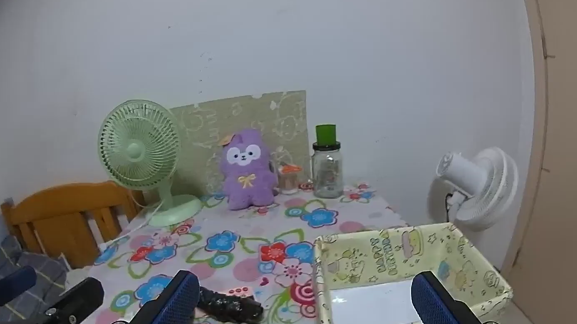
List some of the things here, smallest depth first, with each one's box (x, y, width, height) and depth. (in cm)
green desk fan: [98, 100, 104, 127]; 46.1 cm
purple plush toy: [220, 129, 57, 81]; 62.9 cm
glass jar: [312, 142, 31, 57]; 63.3 cm
white fan: [436, 147, 82, 83]; 64.4 cm
green patterned board: [171, 91, 139, 104]; 71.1 cm

